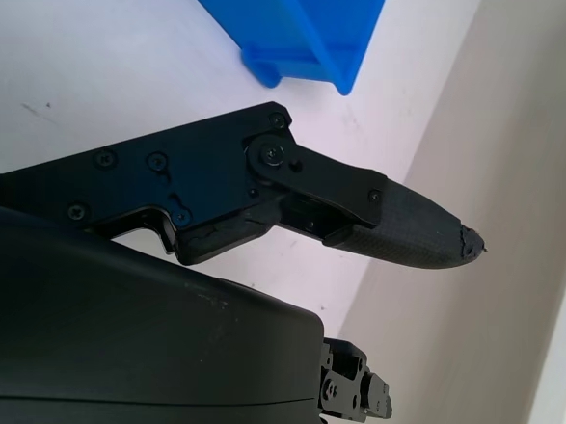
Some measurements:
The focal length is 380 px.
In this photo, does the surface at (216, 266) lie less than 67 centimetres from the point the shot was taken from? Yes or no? Yes.
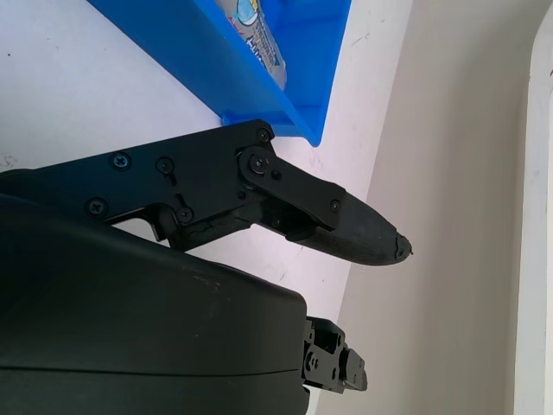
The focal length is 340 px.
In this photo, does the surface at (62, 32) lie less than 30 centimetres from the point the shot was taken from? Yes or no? Yes.
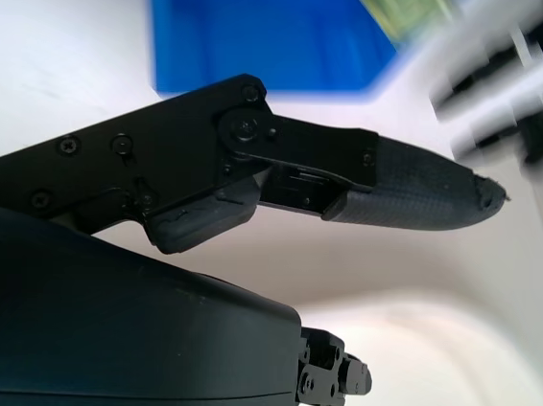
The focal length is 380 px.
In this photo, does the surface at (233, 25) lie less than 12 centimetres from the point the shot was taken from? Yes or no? No.
